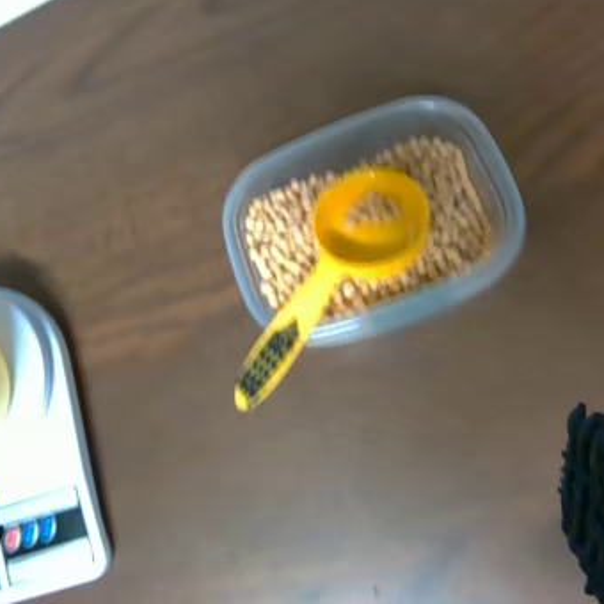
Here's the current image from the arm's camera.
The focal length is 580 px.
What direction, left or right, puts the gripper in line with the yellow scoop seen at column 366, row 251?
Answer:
right
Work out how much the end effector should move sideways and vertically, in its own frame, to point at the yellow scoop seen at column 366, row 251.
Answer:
61 millimetres to the right and 51 millimetres down
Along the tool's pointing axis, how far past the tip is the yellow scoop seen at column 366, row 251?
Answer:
236 millimetres
